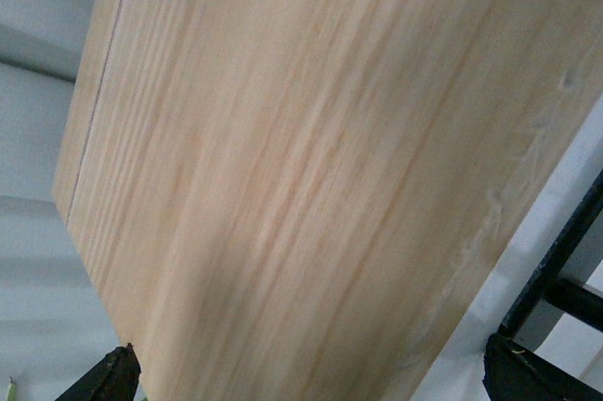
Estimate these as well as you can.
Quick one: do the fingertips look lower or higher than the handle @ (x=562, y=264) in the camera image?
Lower.
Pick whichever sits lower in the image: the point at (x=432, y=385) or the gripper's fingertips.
The point at (x=432, y=385).
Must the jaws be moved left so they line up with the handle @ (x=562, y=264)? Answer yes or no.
No.
